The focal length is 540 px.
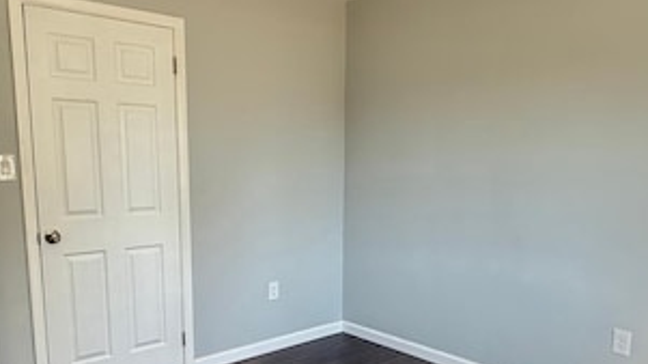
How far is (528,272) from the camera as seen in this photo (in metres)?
3.04

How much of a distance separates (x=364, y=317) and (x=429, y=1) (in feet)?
7.27

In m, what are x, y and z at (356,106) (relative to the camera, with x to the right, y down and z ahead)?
(0.23, -0.52, 4.06)

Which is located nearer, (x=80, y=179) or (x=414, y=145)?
(x=80, y=179)

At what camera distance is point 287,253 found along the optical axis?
383 cm

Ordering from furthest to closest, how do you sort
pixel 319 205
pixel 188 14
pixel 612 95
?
1. pixel 319 205
2. pixel 188 14
3. pixel 612 95

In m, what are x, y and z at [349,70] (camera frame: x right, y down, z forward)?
(0.19, -0.79, 4.11)

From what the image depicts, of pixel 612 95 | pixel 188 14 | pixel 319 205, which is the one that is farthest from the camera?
pixel 319 205

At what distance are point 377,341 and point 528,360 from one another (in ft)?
3.87

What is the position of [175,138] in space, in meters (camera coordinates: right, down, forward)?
(-0.87, -0.23, 3.24)

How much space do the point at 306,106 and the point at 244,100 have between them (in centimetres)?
51

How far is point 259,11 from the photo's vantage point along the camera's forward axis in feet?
11.9

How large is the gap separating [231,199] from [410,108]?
132 centimetres

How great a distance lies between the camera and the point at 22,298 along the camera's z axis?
8.90 ft

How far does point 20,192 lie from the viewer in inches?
107

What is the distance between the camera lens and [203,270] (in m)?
3.41

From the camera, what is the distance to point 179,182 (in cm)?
327

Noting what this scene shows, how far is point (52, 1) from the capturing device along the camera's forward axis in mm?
2813

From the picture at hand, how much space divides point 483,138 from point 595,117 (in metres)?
0.64

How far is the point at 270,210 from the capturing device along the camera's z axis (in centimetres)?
373

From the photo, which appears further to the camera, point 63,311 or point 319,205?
point 319,205

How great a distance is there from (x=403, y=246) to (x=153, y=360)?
1787 mm

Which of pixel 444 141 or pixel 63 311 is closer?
pixel 63 311
